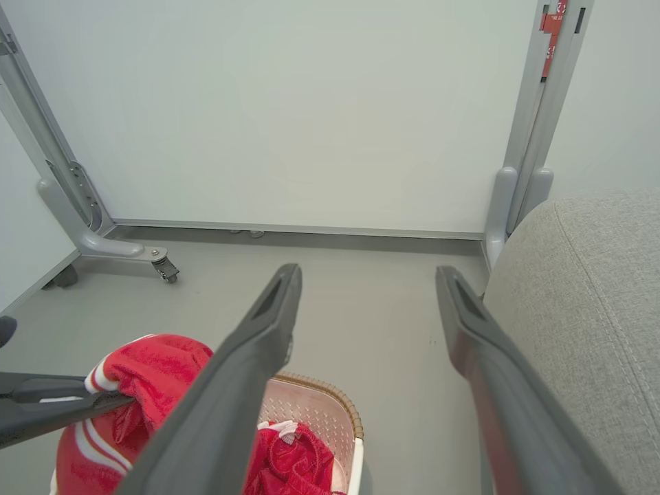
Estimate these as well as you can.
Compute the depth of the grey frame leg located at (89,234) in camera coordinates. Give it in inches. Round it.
31 in
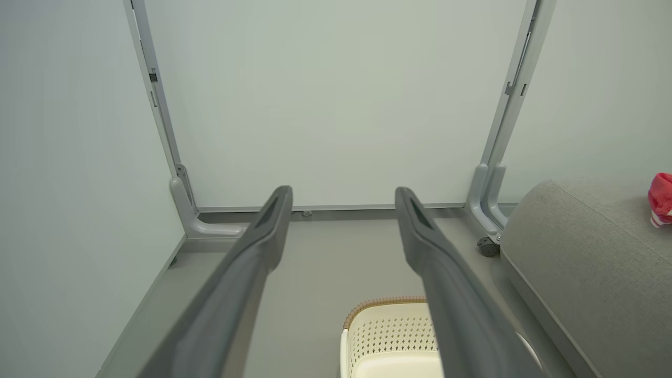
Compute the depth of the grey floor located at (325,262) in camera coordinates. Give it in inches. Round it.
30 in
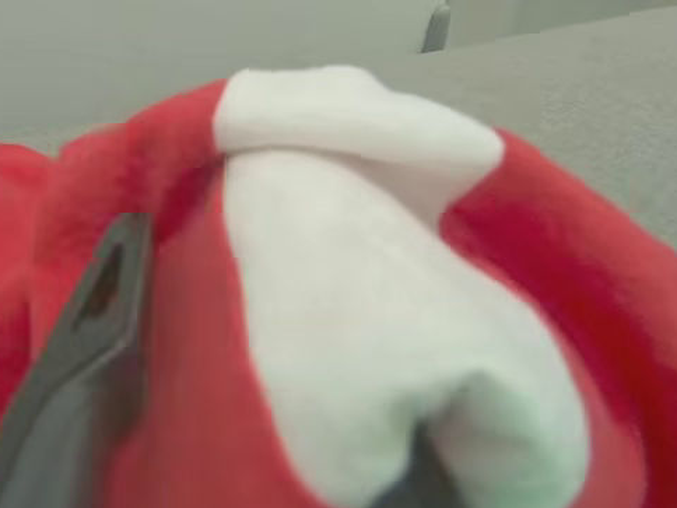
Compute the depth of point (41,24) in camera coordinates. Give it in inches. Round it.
25 in
